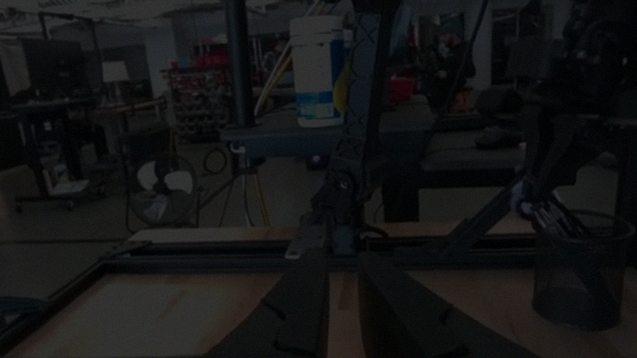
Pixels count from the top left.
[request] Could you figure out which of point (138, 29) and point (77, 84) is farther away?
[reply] point (138, 29)
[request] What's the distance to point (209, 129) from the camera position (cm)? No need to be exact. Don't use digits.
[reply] five hundred seven centimetres
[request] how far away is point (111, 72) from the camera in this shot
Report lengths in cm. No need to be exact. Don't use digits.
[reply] four hundred forty-five centimetres
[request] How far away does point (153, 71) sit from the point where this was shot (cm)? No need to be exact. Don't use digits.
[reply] five hundred seventeen centimetres
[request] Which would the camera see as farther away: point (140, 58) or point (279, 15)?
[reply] point (140, 58)
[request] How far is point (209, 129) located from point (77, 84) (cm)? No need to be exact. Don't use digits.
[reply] one hundred forty-five centimetres
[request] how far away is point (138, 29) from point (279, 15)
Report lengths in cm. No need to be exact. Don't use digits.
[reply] one hundred ninety-two centimetres
